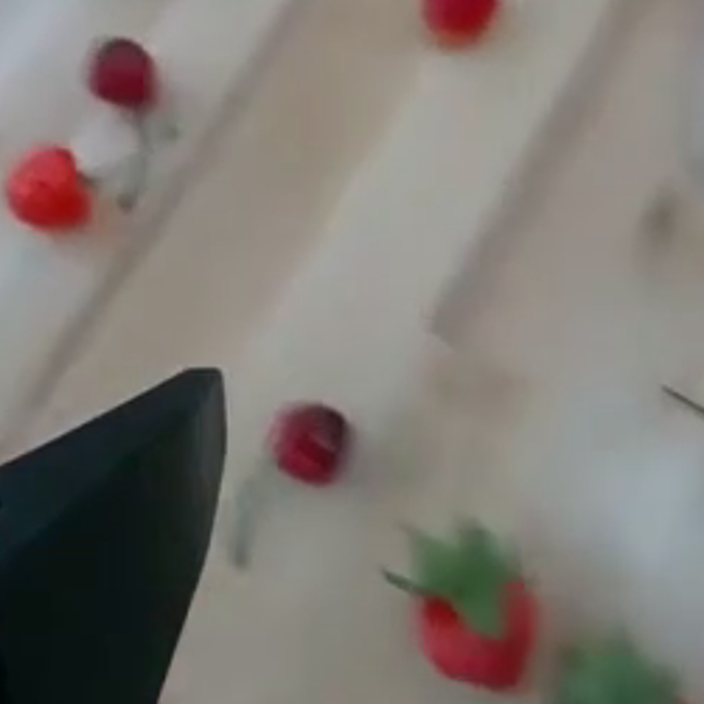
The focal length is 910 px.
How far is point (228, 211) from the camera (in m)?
0.290
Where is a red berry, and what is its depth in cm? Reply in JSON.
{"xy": [309, 438], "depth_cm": 25.1}
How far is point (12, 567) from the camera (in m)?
0.062
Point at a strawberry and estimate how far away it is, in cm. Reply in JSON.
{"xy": [478, 604], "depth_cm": 22.5}
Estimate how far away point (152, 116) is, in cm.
30.0
